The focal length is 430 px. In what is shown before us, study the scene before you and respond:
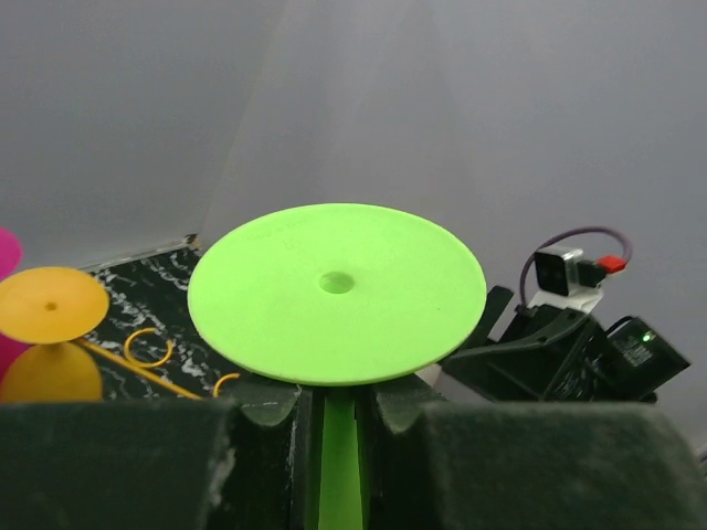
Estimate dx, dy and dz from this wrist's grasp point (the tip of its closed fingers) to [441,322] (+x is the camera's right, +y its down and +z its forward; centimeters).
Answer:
(2.3, -0.7, -5.3)

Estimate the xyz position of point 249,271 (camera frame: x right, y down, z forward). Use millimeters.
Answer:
(-25, 1, 111)

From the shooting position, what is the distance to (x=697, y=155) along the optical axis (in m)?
0.559

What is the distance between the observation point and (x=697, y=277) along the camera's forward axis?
1.933 ft

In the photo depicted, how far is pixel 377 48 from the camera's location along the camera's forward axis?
74.5 cm

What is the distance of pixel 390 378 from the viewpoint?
0.086 metres

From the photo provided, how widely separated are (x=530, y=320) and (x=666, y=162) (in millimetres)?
376

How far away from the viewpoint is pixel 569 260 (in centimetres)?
38.1

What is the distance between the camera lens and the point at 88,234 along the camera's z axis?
821mm

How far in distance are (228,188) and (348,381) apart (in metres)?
0.987

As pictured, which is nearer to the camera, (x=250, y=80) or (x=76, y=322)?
(x=76, y=322)

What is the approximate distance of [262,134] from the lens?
0.924 metres

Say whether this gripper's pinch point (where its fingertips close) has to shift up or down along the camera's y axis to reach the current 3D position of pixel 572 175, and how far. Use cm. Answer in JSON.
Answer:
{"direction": "up", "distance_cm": 15.6}

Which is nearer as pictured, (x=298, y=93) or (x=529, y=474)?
(x=529, y=474)

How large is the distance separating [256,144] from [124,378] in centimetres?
53.6

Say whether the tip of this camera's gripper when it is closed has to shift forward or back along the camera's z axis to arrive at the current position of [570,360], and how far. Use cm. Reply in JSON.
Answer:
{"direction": "forward", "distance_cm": 18.0}

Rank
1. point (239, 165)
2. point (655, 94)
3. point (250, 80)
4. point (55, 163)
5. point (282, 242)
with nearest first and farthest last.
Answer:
point (282, 242) < point (655, 94) < point (55, 163) < point (250, 80) < point (239, 165)

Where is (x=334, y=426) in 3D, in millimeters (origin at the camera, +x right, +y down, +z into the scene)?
(-3, 37, 102)

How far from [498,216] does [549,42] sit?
0.260 metres

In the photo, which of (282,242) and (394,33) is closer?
(282,242)

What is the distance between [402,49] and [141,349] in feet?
2.217

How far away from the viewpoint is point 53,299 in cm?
32.5

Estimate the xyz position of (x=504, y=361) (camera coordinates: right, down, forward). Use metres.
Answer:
(0.122, 0.072, 0.332)

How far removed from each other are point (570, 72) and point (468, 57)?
150 millimetres

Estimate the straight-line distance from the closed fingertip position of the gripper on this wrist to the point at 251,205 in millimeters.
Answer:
876

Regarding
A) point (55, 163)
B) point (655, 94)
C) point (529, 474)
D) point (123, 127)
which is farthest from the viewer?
point (123, 127)

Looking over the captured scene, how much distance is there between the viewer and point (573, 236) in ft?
2.134
